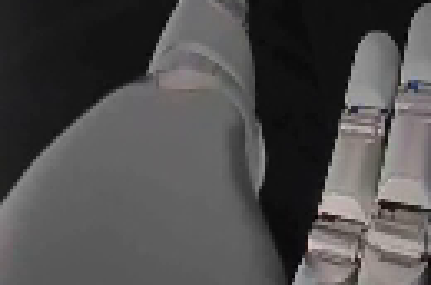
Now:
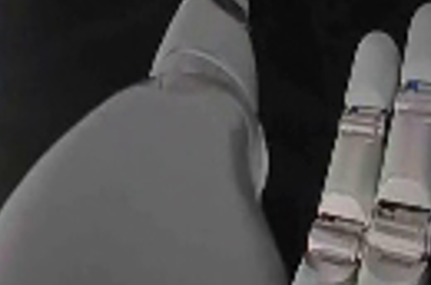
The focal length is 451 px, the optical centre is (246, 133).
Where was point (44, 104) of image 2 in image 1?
[38, 88]
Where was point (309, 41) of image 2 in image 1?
[301, 30]
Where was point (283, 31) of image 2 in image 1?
[275, 20]
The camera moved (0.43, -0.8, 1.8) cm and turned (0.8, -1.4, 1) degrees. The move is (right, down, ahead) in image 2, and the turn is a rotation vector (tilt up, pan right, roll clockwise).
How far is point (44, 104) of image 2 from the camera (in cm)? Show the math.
In image 1: (38, 88)
Lens distortion: too large to triangulate
Depth ≈ 110.5 cm
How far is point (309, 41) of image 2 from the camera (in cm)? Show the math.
In image 1: (301, 30)
Lens distortion: too large to triangulate
Depth ≈ 64.5 cm
